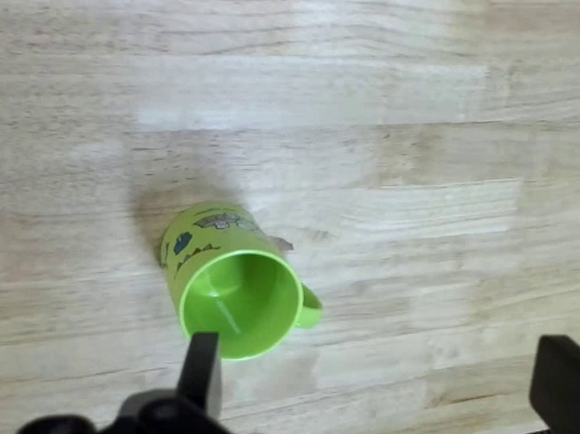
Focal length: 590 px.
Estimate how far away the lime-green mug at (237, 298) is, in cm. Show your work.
True span ≈ 12.3 cm
Edge pixels: (173, 219), (274, 345)
Span in the image = √((274 - 173)² + (345 - 219)²) = 161 px
Depth = focal length · true span / span in the image = 590 · 12.3 / 161 = 45.1 cm
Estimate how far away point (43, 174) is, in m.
0.41
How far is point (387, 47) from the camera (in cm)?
43.9
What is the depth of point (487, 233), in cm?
54.9
